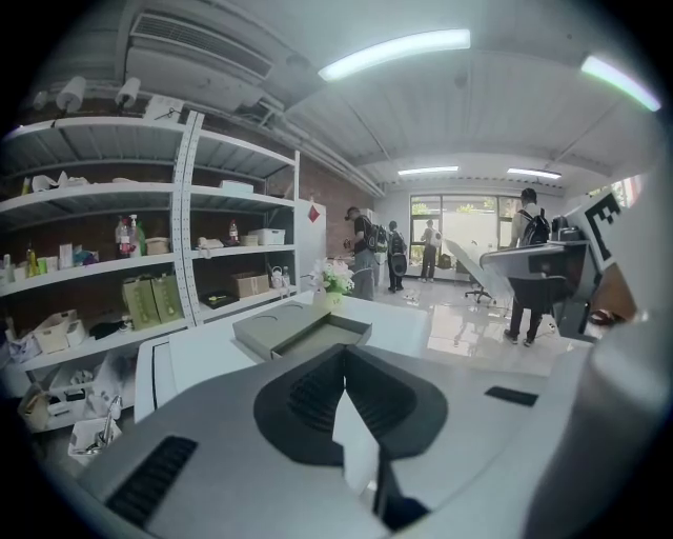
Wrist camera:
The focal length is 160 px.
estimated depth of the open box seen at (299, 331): 0.377 m
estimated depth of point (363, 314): 0.581 m
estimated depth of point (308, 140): 1.818 m
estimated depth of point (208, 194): 0.819 m
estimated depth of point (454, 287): 3.423 m
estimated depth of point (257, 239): 1.220 m
